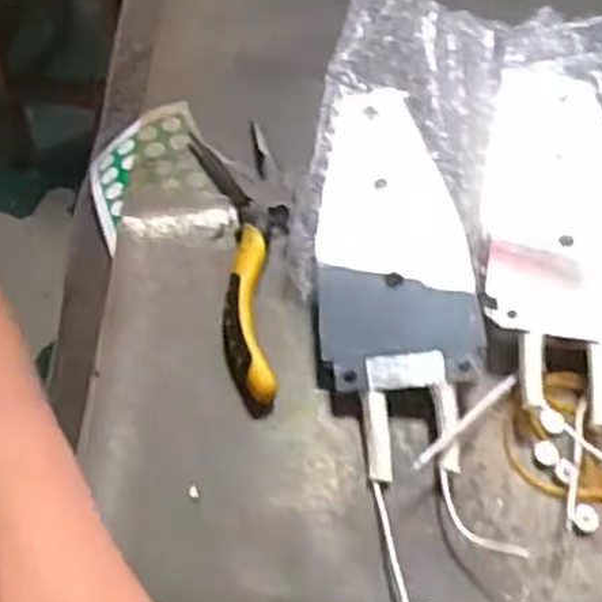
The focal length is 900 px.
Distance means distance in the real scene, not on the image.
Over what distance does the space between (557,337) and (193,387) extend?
150 millimetres

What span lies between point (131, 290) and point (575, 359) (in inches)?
7.44

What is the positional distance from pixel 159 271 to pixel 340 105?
109 millimetres

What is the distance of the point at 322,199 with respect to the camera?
0.396 meters

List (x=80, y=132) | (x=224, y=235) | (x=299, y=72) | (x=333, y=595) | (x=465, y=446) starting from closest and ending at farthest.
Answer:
(x=333, y=595) < (x=465, y=446) < (x=224, y=235) < (x=299, y=72) < (x=80, y=132)

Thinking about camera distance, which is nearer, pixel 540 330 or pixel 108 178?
pixel 540 330

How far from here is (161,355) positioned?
0.377 m

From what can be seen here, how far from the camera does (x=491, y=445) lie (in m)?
0.367

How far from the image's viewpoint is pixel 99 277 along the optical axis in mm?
421

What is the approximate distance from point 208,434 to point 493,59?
23.3cm

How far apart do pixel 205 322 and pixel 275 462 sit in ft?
0.230

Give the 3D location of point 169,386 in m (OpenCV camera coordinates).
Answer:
(-0.054, 0.035, 0.371)

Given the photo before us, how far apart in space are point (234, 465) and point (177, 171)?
157 mm

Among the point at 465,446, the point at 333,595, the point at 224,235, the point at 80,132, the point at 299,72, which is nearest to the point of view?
the point at 333,595

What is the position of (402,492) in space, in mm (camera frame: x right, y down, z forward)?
(39, 74, 352)

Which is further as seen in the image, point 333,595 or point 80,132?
point 80,132

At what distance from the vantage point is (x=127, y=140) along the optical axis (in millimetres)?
454

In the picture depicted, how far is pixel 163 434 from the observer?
1.185 feet

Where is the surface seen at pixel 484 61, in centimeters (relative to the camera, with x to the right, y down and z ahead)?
(8.7, -11.4, 43.0)

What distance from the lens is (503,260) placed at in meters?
0.390

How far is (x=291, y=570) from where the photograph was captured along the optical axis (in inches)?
13.12

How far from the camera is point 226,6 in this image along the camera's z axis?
507mm

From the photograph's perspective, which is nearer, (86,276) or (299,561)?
(299,561)
